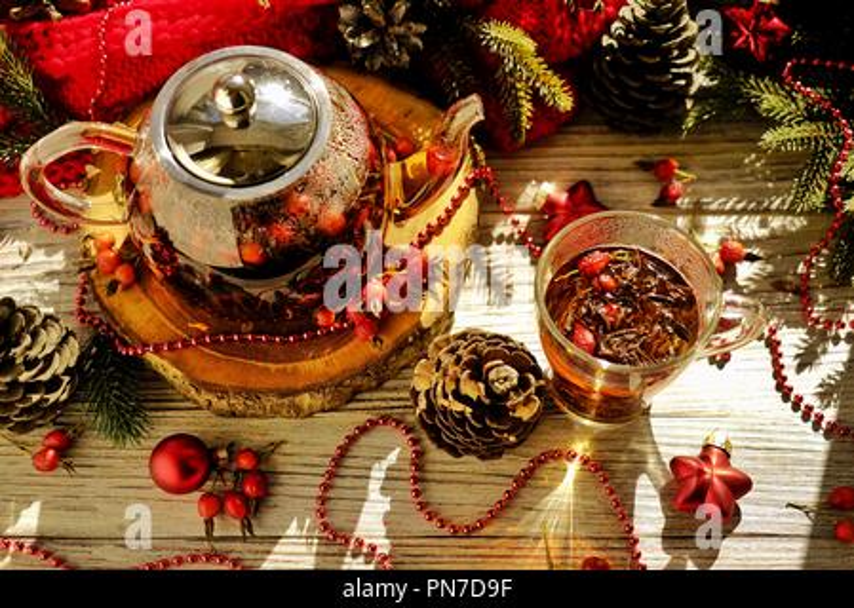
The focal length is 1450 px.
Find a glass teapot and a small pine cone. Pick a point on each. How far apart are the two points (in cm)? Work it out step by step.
Glass teapot: at (246, 168), depth ≈ 62.8 cm
Small pine cone: at (478, 394), depth ≈ 68.6 cm
Difference in the image plane ≈ 14.4 cm
Depth difference = 68.6 − 62.8 = 5.8 cm
Distance = √(difference in the image plane² + depth difference²) = √(14.4² + 5.8²) = 15.5 cm
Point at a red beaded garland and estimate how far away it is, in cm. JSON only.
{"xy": [436, 515], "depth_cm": 72.9}
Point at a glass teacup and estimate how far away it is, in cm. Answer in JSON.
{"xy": [645, 380], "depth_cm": 68.5}
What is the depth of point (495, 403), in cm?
68.9
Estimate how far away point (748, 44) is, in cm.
75.9
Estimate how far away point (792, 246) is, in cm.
76.6
